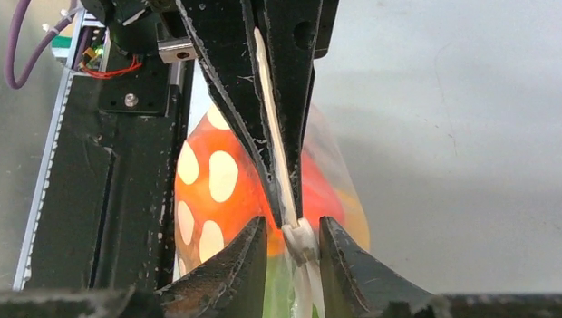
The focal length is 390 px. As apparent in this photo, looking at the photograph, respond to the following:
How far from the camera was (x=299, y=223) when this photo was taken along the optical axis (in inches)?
5.95

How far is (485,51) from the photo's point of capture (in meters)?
0.516

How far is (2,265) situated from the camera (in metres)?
0.363

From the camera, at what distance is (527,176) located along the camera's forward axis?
44.6cm

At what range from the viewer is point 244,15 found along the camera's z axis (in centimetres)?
12.4

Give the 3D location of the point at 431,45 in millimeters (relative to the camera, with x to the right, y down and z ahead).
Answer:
(199, -149, 513)

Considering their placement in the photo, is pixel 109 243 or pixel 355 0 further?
pixel 355 0

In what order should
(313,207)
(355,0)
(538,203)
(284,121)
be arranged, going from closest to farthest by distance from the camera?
(284,121), (313,207), (538,203), (355,0)

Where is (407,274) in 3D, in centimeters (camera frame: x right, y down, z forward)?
(13.0, 11.8, 39.0)

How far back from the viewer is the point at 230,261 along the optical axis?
0.097 m

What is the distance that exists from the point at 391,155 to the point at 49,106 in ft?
1.252

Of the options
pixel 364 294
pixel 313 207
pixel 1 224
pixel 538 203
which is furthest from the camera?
pixel 538 203

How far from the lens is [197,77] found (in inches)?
18.46

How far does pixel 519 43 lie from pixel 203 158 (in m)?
0.500

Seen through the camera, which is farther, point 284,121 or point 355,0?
point 355,0

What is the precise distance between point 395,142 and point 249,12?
1.170ft

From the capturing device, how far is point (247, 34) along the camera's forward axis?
0.419 ft

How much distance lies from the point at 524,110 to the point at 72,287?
1.789ft

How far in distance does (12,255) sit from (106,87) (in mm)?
195

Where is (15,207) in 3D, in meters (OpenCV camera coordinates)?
(-0.259, 0.047, 0.386)

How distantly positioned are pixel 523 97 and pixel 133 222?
490 millimetres

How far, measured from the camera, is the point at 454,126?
1.526 feet

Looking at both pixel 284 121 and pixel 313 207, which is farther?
pixel 313 207
